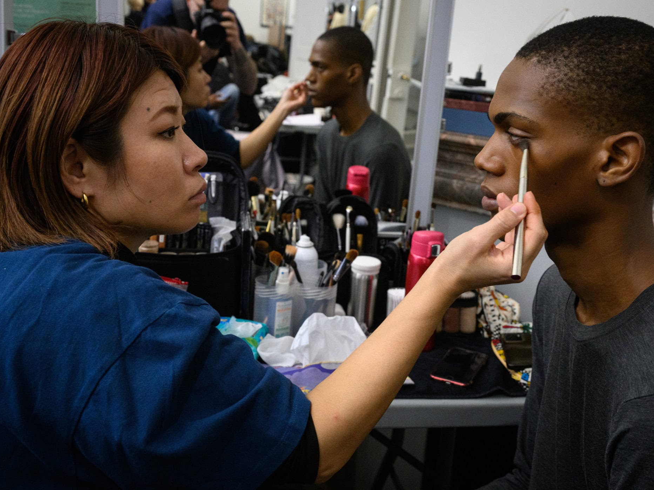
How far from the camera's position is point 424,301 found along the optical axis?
0.76 metres

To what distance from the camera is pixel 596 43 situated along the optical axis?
2.68ft

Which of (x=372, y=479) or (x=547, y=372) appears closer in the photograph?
(x=547, y=372)

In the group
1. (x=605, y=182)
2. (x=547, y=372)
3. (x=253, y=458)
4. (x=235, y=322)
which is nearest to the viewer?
(x=253, y=458)

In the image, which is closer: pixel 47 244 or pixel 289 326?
pixel 47 244

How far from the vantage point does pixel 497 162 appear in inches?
35.3

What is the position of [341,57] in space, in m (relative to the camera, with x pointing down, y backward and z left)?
(-0.70, -2.19, -0.05)

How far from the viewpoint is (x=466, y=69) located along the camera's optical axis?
228 centimetres

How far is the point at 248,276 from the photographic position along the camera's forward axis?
142 cm

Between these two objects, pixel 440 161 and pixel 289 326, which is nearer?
pixel 289 326

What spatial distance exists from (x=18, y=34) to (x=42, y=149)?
0.93 m

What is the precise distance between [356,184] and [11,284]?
4.50 feet

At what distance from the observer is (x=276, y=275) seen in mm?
1383

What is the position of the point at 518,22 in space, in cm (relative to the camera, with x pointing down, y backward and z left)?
(-98, -261, -85)

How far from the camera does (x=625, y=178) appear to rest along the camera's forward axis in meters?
0.81

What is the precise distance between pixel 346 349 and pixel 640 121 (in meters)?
0.76

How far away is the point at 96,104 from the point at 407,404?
84 cm

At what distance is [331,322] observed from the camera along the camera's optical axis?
137 centimetres

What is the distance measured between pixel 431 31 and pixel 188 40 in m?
0.80

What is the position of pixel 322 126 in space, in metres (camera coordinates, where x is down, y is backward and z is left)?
(-0.44, -2.19, 0.02)

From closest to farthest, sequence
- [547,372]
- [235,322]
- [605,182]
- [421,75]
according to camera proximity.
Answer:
1. [605,182]
2. [547,372]
3. [235,322]
4. [421,75]

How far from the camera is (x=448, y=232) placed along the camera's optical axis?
7.26 ft

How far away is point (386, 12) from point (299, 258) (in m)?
1.13
